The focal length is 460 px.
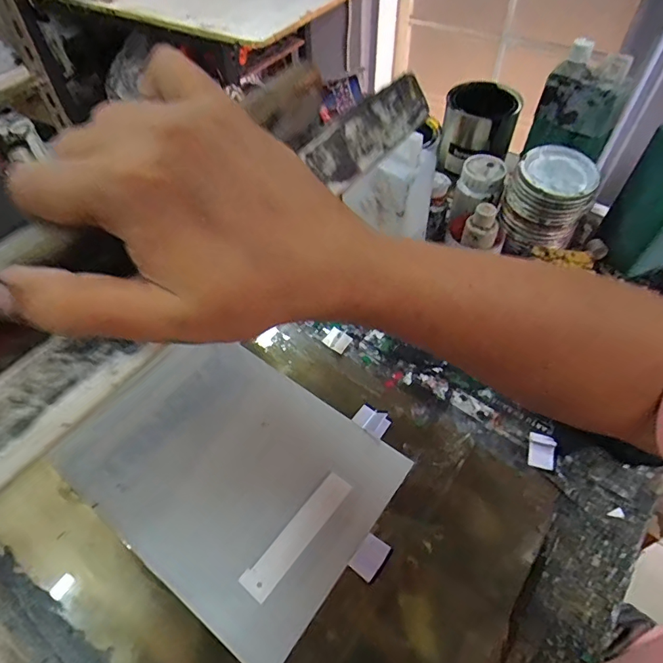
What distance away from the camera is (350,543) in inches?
18.49

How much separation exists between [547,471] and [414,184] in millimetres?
350

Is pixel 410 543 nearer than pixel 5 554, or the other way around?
pixel 5 554

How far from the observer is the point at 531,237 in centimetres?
64.1

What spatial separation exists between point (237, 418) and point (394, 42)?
204.1cm

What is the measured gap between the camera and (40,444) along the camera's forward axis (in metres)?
0.167

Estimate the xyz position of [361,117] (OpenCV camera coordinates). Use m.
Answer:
(0.017, -0.121, 0.259)

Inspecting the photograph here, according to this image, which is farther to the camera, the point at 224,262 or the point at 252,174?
the point at 252,174

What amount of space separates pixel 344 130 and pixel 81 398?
0.617 ft

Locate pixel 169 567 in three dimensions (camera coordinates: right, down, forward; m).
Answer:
(-0.162, 0.235, 0.454)

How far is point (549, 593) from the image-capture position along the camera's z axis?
44.2cm

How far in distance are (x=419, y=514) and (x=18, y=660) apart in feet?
1.476

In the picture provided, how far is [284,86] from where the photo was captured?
0.759 ft

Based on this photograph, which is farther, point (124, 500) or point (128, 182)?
point (124, 500)

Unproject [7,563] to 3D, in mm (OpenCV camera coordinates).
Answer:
(-330, 237, 464)

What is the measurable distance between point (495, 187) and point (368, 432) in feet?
1.256

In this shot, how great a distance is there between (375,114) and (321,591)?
0.424 meters

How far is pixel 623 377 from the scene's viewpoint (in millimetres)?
255

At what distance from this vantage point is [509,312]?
0.237 m

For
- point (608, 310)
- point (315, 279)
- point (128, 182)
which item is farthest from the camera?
point (608, 310)

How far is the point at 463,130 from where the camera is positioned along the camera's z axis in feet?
2.215

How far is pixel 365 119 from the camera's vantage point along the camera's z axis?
261 mm

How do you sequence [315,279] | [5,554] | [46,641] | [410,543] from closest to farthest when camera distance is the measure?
[315,279], [46,641], [5,554], [410,543]
